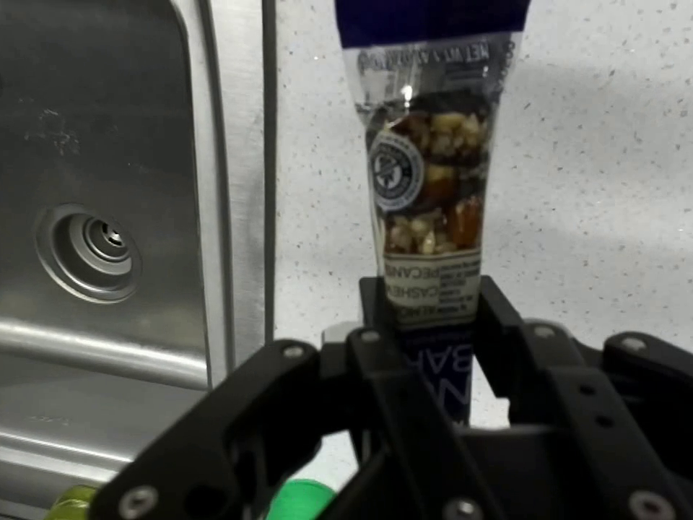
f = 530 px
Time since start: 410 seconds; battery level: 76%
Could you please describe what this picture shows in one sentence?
A black gripper holds a wrapped nut bar over a speckled white counter beside a stainless steel sink.
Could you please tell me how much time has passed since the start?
410 seconds
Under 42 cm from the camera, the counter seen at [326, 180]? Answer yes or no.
yes
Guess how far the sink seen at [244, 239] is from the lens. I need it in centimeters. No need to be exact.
33 cm
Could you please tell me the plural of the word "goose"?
Geese
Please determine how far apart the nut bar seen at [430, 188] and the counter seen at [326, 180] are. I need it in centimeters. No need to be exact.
18 cm
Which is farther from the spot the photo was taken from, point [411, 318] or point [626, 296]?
point [626, 296]
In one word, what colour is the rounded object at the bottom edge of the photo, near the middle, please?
Green
